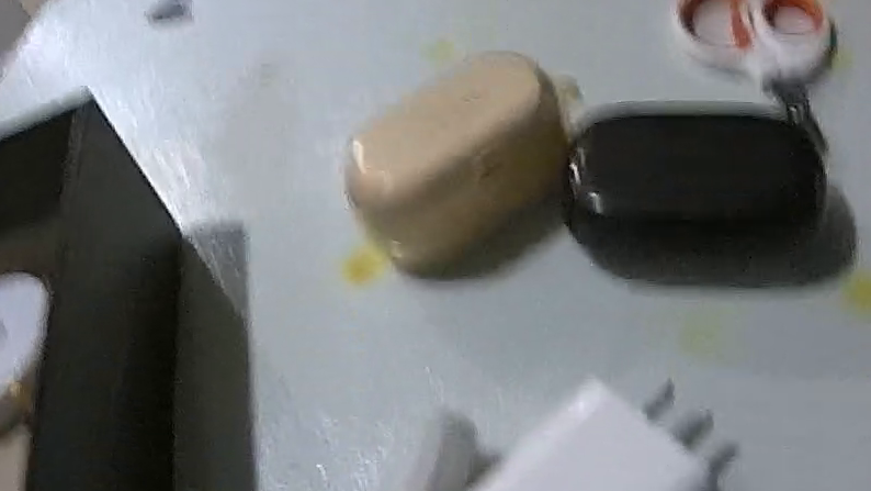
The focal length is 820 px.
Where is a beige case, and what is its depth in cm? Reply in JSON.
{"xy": [465, 151], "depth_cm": 22.4}
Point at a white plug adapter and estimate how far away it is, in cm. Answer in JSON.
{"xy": [594, 473], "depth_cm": 17.7}
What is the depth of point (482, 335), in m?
0.235
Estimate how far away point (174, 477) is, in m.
0.233
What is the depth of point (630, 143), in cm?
22.3
